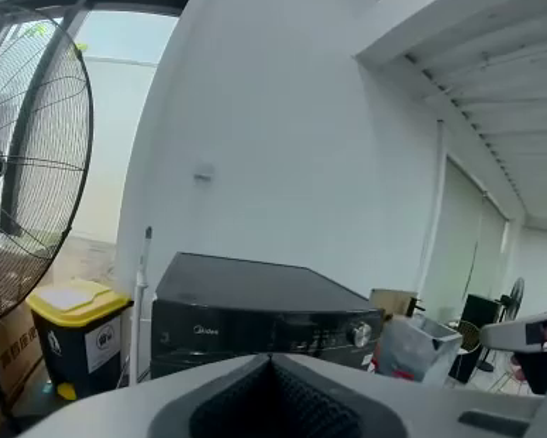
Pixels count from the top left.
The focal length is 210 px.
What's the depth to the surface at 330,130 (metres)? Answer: I'd estimate 1.313 m.
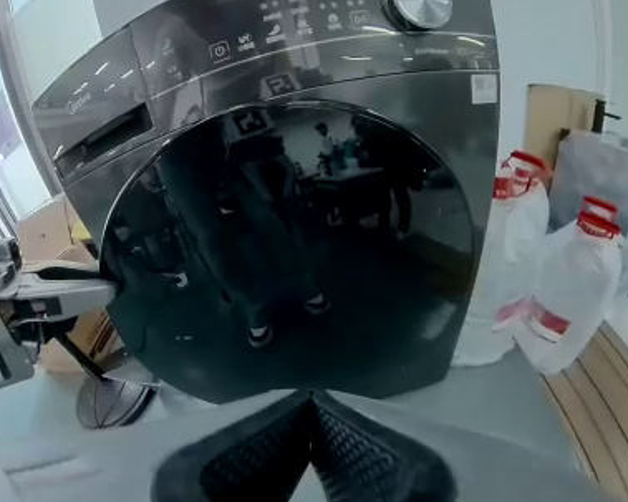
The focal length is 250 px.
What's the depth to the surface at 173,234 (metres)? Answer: I'd estimate 0.226 m.
